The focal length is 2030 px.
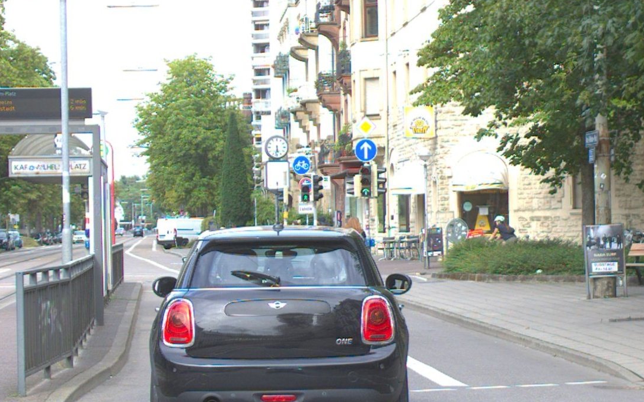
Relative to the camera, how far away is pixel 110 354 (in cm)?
2115

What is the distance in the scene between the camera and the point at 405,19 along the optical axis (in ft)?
262

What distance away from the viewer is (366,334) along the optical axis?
1246 centimetres

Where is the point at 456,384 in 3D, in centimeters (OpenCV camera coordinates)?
(127, 173, 1921)

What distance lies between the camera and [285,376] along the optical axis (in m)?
12.4

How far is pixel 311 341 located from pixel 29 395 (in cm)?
483

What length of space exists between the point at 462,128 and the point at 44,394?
164 ft

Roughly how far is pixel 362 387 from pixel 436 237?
181ft

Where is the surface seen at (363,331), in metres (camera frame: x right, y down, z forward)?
(0.26, 0.80, 12.50)

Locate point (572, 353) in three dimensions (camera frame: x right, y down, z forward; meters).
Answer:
(2.95, 1.80, 23.93)

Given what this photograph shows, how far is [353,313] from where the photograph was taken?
496 inches

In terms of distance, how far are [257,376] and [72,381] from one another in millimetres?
5772

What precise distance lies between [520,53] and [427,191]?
29822 mm

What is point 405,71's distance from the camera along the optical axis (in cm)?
7997

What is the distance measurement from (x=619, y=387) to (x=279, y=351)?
751 cm

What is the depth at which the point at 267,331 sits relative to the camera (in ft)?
41.2

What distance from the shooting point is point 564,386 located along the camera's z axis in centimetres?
1920

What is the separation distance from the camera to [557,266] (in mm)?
43767
